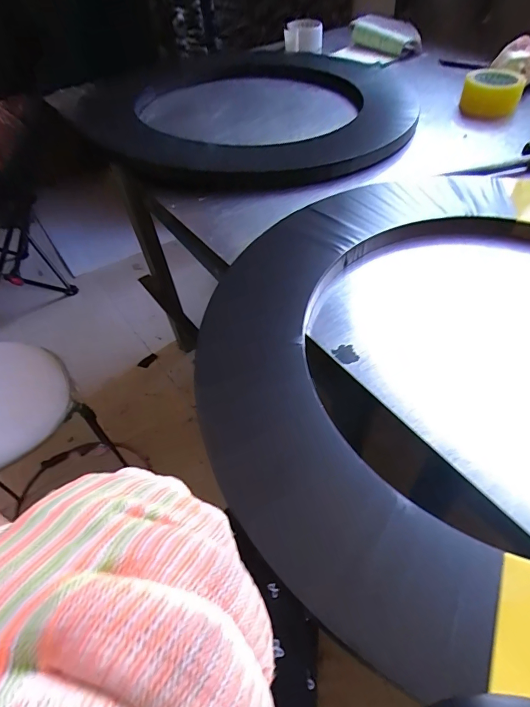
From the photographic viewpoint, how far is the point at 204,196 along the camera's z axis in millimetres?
576

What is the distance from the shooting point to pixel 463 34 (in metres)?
1.10

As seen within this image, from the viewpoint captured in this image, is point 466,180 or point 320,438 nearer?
point 320,438

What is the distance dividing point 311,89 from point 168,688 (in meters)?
0.96

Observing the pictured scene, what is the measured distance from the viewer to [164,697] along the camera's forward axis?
0.218 feet

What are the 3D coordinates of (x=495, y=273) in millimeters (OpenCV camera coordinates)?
(285, -97, 503)

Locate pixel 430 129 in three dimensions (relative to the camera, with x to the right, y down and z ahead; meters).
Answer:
(0.279, -0.369, 0.709)

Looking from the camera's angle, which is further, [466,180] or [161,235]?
[161,235]

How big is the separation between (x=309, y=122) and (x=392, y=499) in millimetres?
706

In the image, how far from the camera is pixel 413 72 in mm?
942

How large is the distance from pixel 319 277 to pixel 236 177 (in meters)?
0.21

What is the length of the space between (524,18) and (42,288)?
60.36 inches

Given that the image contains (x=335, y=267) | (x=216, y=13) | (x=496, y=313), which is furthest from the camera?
(x=216, y=13)

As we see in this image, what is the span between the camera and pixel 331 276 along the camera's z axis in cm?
45.3

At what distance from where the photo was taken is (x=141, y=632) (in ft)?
0.23

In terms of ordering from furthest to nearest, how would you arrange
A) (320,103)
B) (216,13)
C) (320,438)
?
1. (216,13)
2. (320,103)
3. (320,438)

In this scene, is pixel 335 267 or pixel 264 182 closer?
pixel 335 267

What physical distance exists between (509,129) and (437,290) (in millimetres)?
438

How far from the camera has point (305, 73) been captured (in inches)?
34.04

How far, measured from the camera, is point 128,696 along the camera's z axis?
67 millimetres

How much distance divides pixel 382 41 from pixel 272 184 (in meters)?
0.68

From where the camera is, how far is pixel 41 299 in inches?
57.67

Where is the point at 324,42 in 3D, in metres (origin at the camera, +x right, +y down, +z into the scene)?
(0.150, -0.752, 1.076)
